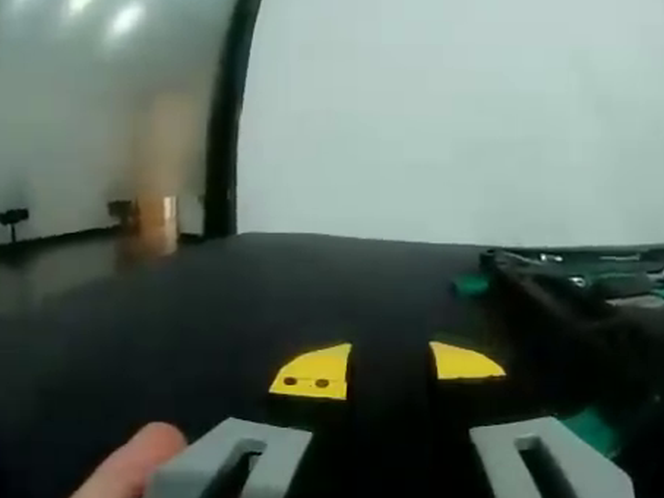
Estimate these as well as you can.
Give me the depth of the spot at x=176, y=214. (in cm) Maybe 55.9cm.
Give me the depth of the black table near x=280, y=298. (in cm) Maybe 21.2cm.
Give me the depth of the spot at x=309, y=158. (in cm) Maybe 63.2cm.
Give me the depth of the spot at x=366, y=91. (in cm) Maybe 57.6cm.
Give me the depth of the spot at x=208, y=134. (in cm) Maybe 61.1cm.
